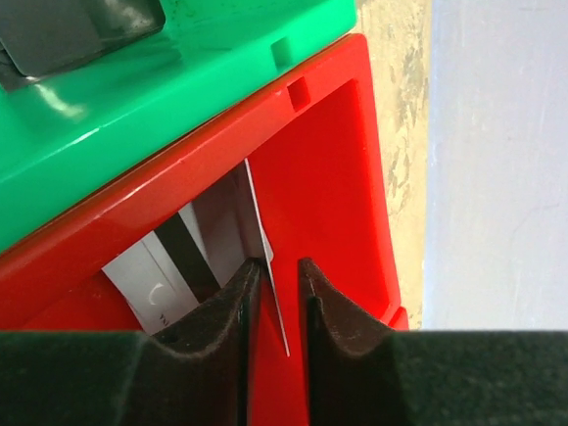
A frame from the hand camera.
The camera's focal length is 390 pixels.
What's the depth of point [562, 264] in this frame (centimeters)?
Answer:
It's roughly 33.4 centimeters from the lens.
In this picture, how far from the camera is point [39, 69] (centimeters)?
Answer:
The depth is 11.4 centimeters.
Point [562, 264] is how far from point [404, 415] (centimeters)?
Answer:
37.7 centimeters
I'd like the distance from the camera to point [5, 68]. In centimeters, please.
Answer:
Roughly 10.9 centimeters.
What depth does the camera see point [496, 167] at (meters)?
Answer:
0.339 meters from the camera.
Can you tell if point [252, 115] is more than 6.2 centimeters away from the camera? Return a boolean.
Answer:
True
